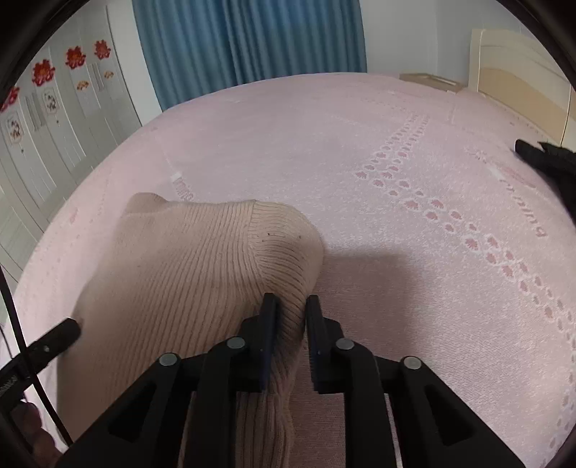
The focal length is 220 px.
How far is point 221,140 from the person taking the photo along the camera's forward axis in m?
0.430

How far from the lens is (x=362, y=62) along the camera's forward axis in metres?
1.344

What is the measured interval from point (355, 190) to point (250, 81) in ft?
6.022

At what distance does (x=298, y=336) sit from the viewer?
11.0 cm

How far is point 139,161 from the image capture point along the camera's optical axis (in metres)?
0.484

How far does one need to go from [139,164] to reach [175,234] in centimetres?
48.0

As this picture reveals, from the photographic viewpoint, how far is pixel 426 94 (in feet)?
2.006

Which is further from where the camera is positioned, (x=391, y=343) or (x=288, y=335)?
(x=391, y=343)

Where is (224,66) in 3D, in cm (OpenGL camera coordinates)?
(-58.0, 152.7, -137.4)

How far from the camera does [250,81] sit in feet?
4.816

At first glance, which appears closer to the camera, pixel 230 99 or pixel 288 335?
pixel 288 335

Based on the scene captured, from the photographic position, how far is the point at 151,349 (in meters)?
0.103

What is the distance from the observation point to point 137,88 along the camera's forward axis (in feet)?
4.588

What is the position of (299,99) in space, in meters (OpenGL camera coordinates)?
(0.024, 0.450, -0.581)

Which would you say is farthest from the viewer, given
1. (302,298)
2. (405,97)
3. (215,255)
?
(405,97)

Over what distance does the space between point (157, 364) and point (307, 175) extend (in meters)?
0.271

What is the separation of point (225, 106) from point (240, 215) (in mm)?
741
